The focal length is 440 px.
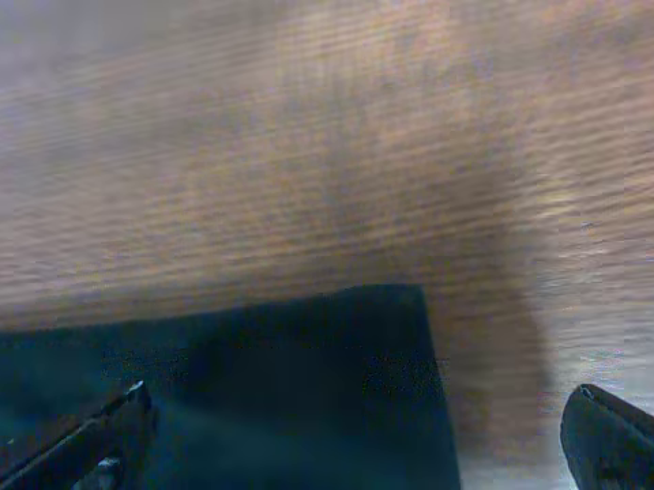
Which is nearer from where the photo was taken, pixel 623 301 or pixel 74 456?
pixel 74 456

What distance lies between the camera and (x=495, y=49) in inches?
4.43

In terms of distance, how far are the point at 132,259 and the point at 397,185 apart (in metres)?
0.075

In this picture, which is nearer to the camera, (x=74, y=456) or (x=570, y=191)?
(x=74, y=456)

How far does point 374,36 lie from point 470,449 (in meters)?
0.110

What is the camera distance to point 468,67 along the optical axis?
0.113 meters

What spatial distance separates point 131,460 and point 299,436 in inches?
1.55

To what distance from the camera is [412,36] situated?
11.7 centimetres

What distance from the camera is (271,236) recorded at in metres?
0.119

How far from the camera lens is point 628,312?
0.101 metres

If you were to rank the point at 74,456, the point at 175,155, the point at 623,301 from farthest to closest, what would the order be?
1. the point at 175,155
2. the point at 623,301
3. the point at 74,456

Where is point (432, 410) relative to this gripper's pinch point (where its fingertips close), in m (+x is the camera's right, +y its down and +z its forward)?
(0.019, 0.006, 0.013)

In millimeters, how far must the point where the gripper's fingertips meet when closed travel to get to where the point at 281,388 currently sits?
27

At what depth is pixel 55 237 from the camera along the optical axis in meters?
0.131

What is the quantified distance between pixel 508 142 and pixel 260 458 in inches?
4.05

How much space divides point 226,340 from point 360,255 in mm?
42

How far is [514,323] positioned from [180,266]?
88mm

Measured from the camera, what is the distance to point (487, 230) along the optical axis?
109 mm

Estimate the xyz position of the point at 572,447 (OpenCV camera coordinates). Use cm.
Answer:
(5.2, 4.3, 8.9)

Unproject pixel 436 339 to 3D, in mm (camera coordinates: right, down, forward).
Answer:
(27, 24, 109)

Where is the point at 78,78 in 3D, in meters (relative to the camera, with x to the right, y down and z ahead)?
(-0.073, -0.049, 0.135)

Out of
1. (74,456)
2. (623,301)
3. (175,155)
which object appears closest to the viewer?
(74,456)

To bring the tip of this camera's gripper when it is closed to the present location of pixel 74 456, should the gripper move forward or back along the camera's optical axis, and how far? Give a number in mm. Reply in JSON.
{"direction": "back", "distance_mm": 22}

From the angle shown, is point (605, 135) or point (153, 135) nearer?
point (605, 135)

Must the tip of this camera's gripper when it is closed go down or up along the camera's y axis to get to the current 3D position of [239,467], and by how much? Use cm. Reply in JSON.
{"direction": "down", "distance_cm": 2.3}

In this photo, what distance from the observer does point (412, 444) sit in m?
0.107

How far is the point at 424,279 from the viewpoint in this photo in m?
0.111
